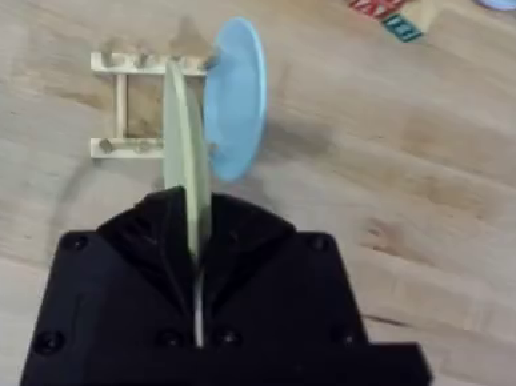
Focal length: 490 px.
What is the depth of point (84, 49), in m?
0.395
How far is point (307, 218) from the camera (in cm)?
42.3
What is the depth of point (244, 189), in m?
0.415
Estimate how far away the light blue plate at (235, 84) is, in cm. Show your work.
True span ≈ 10.6 cm
Opposite edges: (235, 19), (235, 179)
Span in the image = 179 − 19 = 160 px
Distance = focal length × true span ÷ span in the image = 490 × 10.6 ÷ 160 = 32.5 cm
